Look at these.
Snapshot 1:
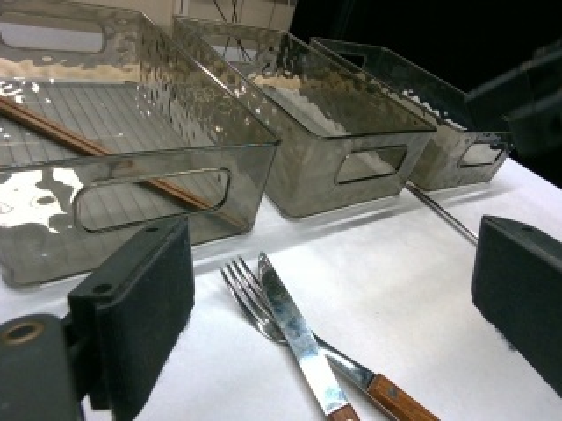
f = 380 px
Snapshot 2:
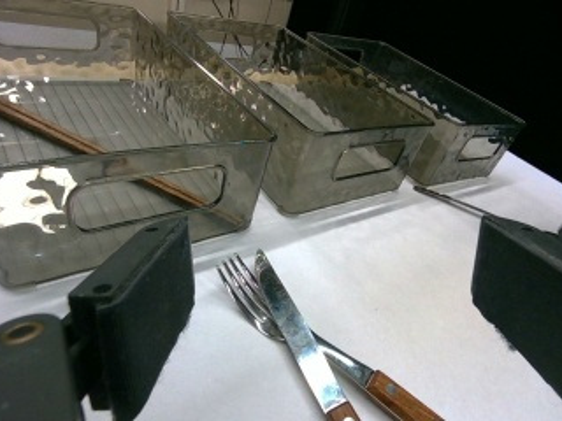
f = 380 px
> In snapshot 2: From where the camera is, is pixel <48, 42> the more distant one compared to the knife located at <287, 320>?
yes
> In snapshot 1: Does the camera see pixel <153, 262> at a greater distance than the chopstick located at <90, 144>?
no
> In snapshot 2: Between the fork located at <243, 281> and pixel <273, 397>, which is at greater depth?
the fork located at <243, 281>
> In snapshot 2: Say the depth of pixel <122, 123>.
35.3 cm
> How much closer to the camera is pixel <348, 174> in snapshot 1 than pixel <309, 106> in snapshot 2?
13.4 cm
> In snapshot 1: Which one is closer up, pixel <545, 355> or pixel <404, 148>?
pixel <545, 355>
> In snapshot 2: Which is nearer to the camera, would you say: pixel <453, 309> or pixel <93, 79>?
pixel <453, 309>
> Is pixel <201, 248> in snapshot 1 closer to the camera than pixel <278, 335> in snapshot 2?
no
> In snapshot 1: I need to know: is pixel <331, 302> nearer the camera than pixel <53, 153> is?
yes
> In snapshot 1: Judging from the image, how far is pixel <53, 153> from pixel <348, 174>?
24.3 cm
